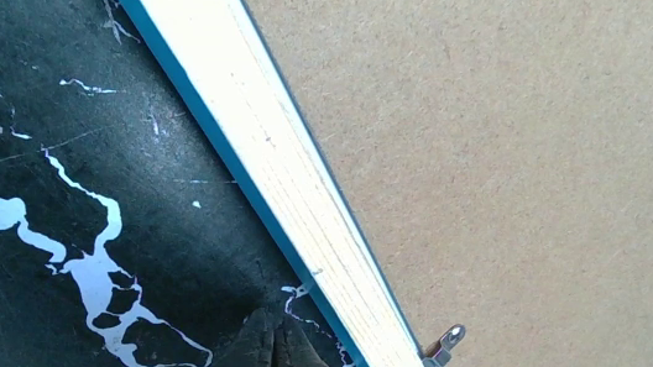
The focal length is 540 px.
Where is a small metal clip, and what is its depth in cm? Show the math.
Location: (435, 357)
Edges: (424, 365), (465, 332)
Size in the image = √((465 − 424)² + (365 − 332)²) = 53 px
Real size ≈ 1.8 cm
Depth = focal length × real size / size in the image = 540 × 1.8 / 53 = 18.3 cm
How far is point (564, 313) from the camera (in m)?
0.197
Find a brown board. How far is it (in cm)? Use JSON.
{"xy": [559, 104], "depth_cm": 15.4}
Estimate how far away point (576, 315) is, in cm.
20.0
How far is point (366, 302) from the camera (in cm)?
15.4
